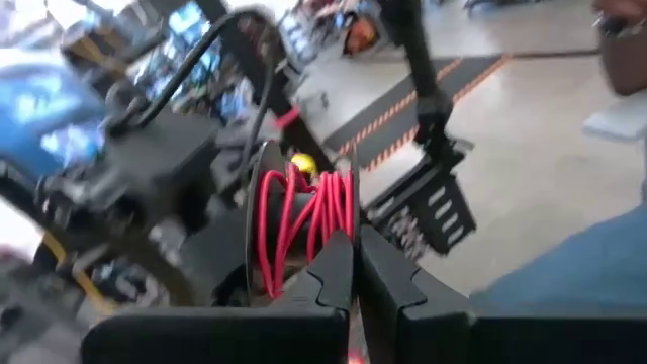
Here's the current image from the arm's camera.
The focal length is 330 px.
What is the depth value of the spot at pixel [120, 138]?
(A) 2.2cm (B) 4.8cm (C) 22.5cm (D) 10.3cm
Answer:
C
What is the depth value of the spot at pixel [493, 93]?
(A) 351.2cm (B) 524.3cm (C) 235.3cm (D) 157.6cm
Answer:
C
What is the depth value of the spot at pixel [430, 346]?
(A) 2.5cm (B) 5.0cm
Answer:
B
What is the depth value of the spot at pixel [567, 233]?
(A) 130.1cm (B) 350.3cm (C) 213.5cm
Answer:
A
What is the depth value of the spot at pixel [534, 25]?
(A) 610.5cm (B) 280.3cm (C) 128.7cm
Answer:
B
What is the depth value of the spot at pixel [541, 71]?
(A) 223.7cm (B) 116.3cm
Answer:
A
